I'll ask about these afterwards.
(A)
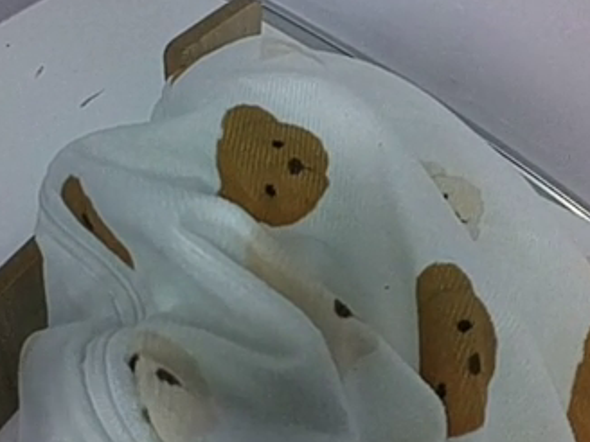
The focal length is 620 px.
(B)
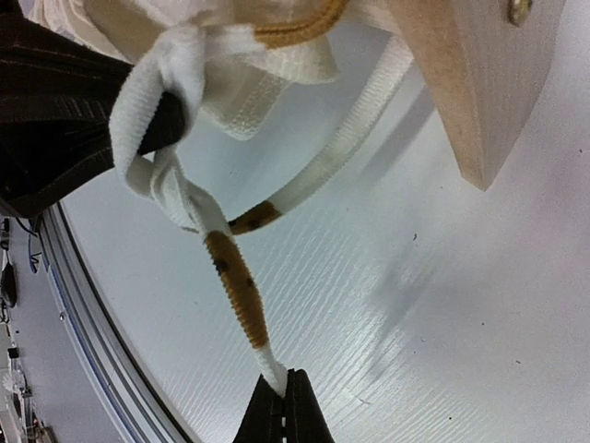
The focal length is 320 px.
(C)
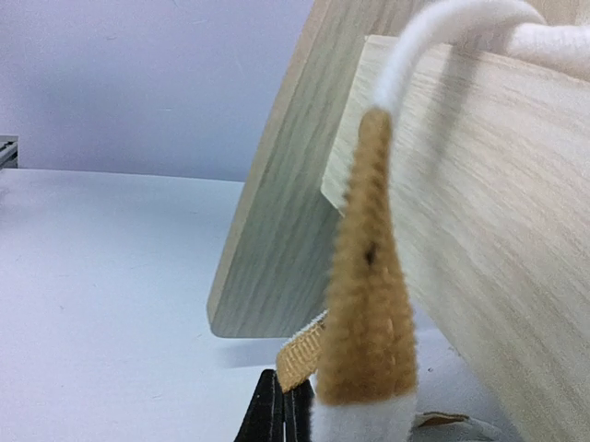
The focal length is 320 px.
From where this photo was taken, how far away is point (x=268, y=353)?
16.3 centimeters
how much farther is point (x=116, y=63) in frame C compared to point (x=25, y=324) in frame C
18.9 centimeters
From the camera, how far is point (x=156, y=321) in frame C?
16.2 centimeters
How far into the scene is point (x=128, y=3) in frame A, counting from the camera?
57.8 centimeters
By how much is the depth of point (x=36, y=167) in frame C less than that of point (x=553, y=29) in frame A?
14.4 centimeters
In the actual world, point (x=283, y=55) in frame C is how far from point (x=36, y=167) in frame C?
36.8 centimeters
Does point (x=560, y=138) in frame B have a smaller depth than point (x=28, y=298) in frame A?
yep
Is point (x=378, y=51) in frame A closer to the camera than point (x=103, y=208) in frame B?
nope
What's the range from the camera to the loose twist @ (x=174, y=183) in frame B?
8.6 centimeters
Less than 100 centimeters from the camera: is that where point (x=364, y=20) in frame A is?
yep
